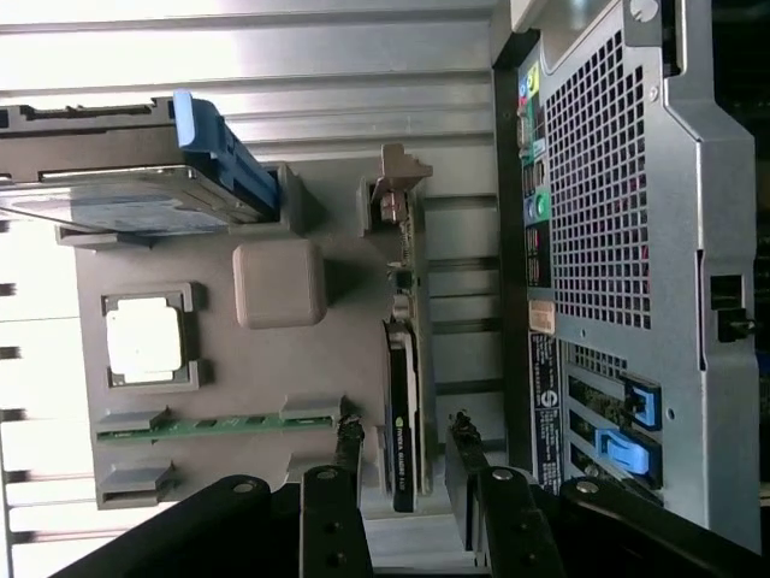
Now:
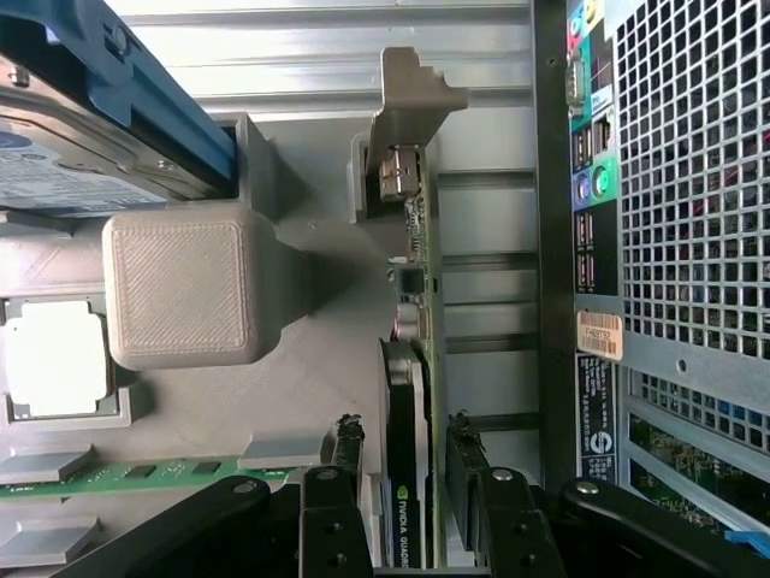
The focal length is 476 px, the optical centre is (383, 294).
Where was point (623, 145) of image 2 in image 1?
[552, 182]
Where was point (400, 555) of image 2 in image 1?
[398, 467]
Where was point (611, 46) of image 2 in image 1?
[543, 112]
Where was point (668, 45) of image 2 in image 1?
[571, 119]
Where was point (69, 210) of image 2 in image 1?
[155, 231]
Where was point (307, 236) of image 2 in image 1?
[326, 246]
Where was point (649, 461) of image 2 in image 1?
[584, 411]
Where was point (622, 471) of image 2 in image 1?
[565, 419]
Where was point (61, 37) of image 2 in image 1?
[218, 155]
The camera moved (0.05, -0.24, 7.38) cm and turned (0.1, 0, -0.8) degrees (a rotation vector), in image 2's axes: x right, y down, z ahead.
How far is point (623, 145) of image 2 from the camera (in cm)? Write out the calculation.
Same point in image 1: (552, 182)
Lens distortion: small
Without the rotation = (552, 182) rotated by (-0.1, 0, 0.8) degrees = (553, 185)
Shift in x = 553 - 623 = -70 px
Pixels from centre = 553 - 383 = 170 px
Depth = (focal length × move right - pixels from centre × move ahead) / shift = (476 × 0.05 - 170 × 7.38) / (-70) = (23.8 - 1254.6) / (-70) = -1230.8 / (-70) = 17.6 cm
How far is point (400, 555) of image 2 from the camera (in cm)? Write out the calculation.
Same point in image 1: (398, 467)
Lens distortion: small
Without the rotation = (398, 467) rotated by (-0.1, 0, 0.8) degrees = (396, 468)
Shift in y = 468 - 555 = -87 px
Pixels from centre = 468 - 294 = 174 px
Depth = (focal length × move down - pixels from centre × move ahead) / shift = (476 × (-0.24) - 174 × 7.38) / (-87) = (-114.24 - 1284.12) / (-87) = -1398.36 / (-87) = 16.1 cm
